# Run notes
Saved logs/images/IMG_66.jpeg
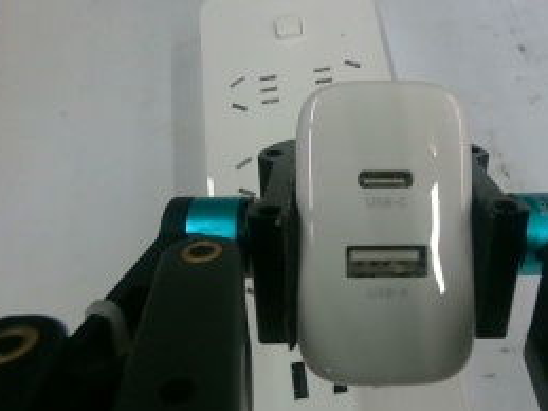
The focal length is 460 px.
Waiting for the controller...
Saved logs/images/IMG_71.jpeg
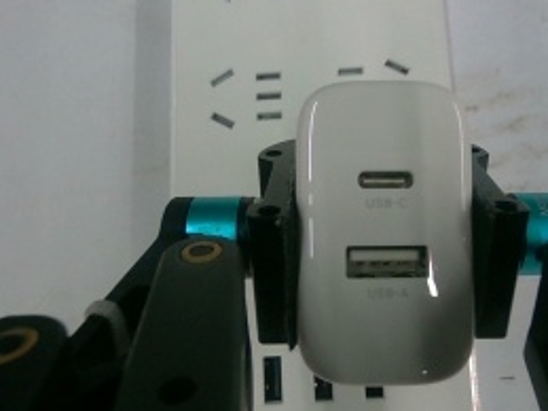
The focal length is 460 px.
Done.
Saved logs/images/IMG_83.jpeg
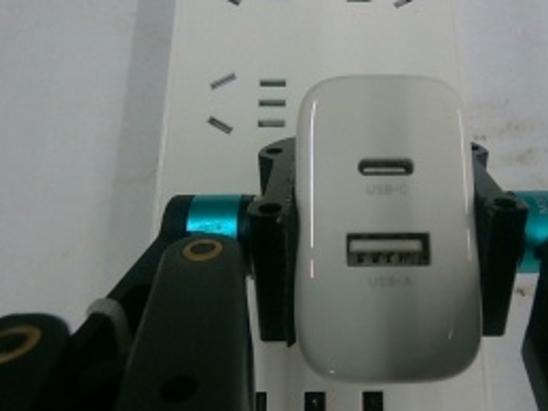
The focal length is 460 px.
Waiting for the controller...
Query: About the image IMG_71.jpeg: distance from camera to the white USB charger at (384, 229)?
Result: The distance between the lens and the white USB charger at (384, 229) is 3.5 inches.
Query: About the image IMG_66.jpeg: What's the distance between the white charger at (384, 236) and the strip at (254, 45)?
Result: The Euclidean distance from the white charger at (384, 236) to the strip at (254, 45) measures 6.1 inches.
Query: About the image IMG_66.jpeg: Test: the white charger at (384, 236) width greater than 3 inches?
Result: no
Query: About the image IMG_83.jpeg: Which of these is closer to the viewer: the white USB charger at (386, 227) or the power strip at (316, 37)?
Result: Between the white USB charger at (386, 227) and the power strip at (316, 37), the one more in the foreground is the white USB charger.
